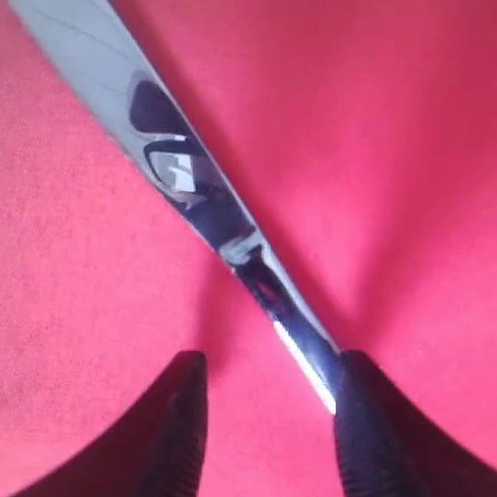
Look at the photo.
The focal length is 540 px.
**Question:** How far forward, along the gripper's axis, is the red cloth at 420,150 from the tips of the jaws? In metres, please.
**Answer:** ~0.020 m

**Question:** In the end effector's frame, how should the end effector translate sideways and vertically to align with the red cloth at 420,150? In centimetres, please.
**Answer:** right: 3.3 cm and up: 5.0 cm

